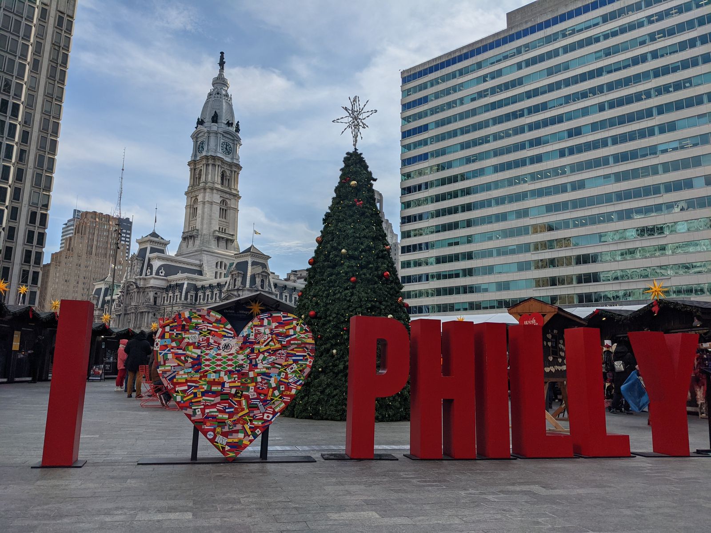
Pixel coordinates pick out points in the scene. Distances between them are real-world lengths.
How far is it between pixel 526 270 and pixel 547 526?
62.8 meters

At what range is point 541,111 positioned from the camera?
65.1 meters

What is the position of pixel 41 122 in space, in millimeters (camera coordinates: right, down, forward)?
(-43230, -19795, 72562)

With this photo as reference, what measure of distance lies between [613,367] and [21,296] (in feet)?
240

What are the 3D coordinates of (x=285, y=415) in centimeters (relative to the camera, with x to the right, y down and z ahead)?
(-205, 435, 1534)

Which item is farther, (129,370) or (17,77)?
(17,77)

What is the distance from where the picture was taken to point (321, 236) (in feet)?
53.8

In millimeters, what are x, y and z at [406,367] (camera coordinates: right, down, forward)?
(892, 1765, 9242)

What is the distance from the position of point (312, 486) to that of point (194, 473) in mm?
1841

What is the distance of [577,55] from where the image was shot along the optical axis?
63.1m

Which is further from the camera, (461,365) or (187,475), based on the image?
(461,365)

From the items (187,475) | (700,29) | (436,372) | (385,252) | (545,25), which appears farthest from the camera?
(545,25)

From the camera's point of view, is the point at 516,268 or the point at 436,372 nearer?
the point at 436,372

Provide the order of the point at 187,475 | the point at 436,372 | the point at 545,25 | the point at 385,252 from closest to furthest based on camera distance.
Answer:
the point at 187,475 < the point at 436,372 < the point at 385,252 < the point at 545,25

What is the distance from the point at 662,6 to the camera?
56844 mm

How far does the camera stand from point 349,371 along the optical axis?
30.3 feet

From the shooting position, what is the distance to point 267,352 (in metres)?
8.96

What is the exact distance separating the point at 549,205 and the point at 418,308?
23.1 metres

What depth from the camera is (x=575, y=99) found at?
2454 inches

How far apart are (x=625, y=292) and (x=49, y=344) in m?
54.2

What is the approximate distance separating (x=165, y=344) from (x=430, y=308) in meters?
66.9

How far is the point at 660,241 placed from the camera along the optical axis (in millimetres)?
55469

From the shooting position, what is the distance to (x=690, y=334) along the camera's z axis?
1030 centimetres
